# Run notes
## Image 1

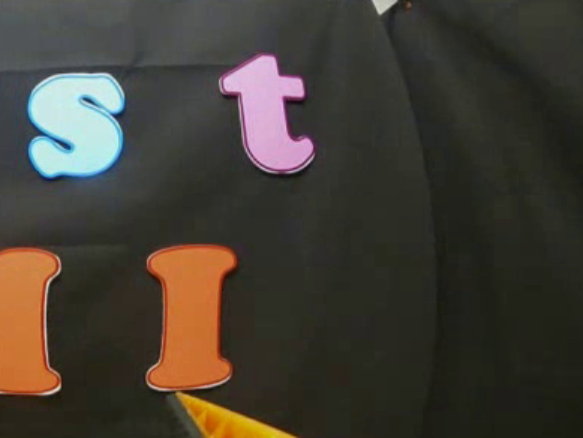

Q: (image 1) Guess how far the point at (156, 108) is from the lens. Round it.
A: 0.87 m
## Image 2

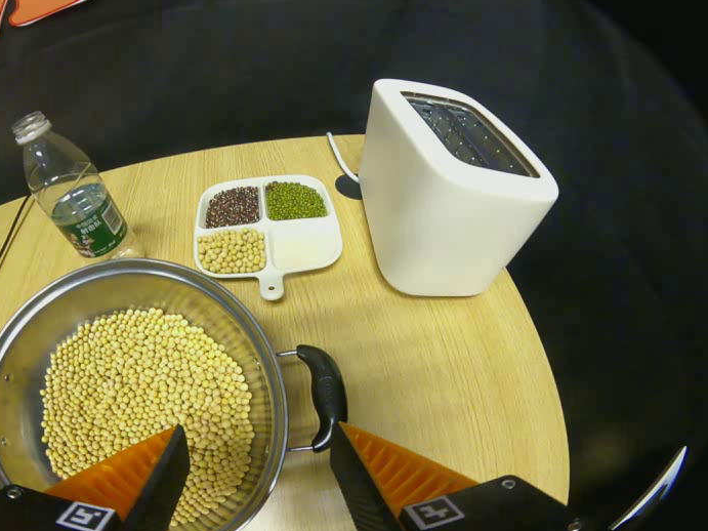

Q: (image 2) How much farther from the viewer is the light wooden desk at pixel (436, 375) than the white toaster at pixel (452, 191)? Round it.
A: 0.06 m
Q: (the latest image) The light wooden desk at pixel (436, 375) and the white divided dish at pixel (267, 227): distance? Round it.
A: 0.23 m
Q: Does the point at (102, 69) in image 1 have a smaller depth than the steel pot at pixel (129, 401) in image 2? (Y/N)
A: N
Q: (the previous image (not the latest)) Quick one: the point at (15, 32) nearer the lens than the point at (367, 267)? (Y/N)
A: Y
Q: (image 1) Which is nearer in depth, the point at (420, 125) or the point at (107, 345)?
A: the point at (107, 345)
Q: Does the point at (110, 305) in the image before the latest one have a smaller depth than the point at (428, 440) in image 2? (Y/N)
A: N
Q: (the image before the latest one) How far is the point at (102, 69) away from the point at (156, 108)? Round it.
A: 0.14 m
